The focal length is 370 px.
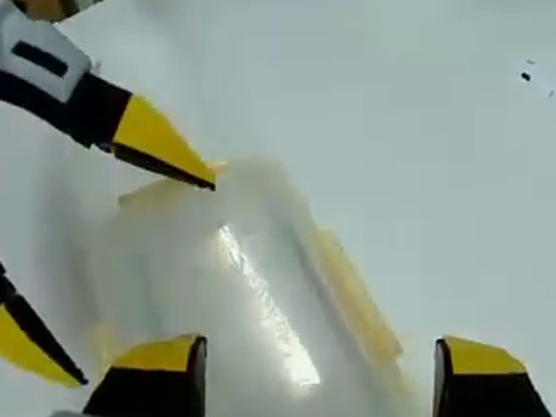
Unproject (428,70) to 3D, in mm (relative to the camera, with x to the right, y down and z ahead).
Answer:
(140, -128, 305)

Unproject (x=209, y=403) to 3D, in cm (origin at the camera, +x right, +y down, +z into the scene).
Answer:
(-4.1, 11.2, 18.6)

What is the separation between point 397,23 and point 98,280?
0.380 meters

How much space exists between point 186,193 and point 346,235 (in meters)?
0.117

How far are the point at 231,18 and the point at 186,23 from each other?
5.6 centimetres

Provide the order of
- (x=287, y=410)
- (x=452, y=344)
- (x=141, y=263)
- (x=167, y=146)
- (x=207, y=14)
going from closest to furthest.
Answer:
1. (x=452, y=344)
2. (x=167, y=146)
3. (x=287, y=410)
4. (x=141, y=263)
5. (x=207, y=14)

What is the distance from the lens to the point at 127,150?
129 mm

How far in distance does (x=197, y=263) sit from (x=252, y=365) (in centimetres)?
7.5

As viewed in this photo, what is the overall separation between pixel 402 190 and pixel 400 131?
5.6 centimetres

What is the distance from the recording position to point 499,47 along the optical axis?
0.319 m

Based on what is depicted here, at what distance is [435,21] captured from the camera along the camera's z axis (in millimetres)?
350

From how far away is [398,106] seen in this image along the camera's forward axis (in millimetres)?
284

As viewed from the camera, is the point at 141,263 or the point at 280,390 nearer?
the point at 280,390

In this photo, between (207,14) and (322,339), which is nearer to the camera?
(322,339)

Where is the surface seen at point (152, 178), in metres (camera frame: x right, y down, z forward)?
(-0.098, -0.022, 0.272)

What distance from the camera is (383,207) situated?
23.8cm

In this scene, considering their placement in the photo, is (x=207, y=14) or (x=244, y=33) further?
(x=207, y=14)

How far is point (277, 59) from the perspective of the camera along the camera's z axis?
33.0 centimetres

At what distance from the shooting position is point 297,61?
32.6cm

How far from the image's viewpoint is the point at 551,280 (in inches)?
7.58

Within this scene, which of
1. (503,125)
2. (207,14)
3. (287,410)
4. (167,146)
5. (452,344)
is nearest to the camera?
(452,344)

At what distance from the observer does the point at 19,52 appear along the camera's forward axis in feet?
0.341

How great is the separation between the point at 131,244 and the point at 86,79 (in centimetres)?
14.8
